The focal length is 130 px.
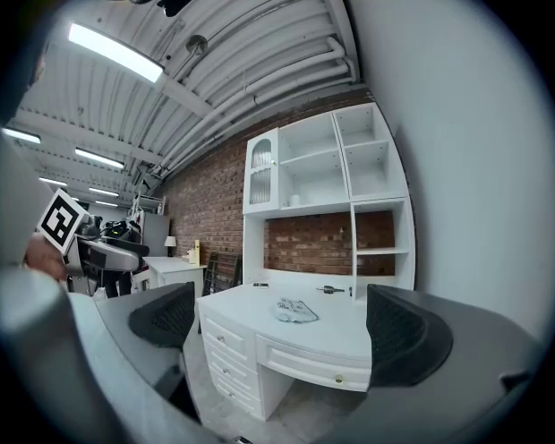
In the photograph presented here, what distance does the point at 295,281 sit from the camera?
94.6 centimetres

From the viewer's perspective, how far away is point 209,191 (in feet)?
5.840

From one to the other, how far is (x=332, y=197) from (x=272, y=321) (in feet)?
2.732

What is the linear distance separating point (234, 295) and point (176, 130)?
2.804m

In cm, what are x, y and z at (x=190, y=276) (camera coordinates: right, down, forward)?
(-97.9, 60.9, 130.4)

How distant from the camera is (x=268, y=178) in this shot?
0.895m

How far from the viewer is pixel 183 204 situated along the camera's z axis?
2151 millimetres

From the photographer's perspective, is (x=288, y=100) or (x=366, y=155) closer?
(x=366, y=155)

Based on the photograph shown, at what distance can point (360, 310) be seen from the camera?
0.480 metres

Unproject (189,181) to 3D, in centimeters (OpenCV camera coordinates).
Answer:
(-162.4, -75.4, 218.0)

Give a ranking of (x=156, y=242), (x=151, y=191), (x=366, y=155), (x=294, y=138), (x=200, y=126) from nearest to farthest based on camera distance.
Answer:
(x=366, y=155) → (x=294, y=138) → (x=200, y=126) → (x=156, y=242) → (x=151, y=191)

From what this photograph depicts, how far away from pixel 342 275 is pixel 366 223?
404 millimetres

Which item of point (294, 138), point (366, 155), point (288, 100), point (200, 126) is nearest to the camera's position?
point (366, 155)

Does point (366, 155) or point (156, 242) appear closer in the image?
point (366, 155)

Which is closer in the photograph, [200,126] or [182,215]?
[200,126]

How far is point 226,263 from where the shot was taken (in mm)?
1427

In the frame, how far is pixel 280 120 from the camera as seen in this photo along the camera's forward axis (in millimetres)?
1334

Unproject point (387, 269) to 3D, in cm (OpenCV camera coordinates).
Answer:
(74.1, 32.3, 74.1)

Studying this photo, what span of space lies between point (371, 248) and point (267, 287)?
75.3 cm

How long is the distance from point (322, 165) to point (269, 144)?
41.7 cm

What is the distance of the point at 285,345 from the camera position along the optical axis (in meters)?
0.338

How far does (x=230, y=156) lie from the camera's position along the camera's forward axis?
1654mm

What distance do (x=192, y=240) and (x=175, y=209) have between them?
3.371ft
